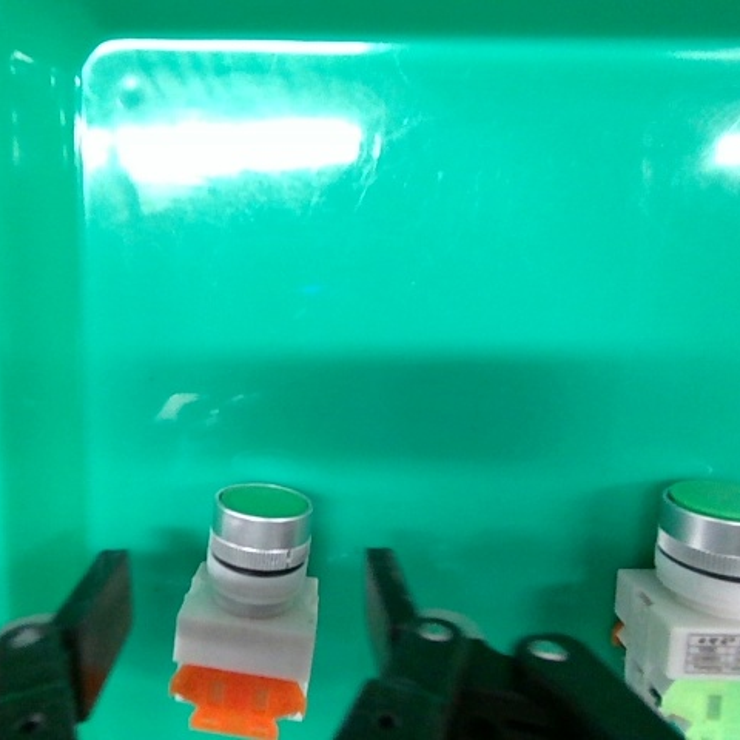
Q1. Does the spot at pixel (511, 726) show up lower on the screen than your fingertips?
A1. Yes

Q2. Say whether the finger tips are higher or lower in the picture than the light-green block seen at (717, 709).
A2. Higher

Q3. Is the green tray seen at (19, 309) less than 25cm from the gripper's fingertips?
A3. Yes

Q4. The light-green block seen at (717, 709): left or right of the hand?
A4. Right

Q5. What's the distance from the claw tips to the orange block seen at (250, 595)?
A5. Roughly 0.9cm

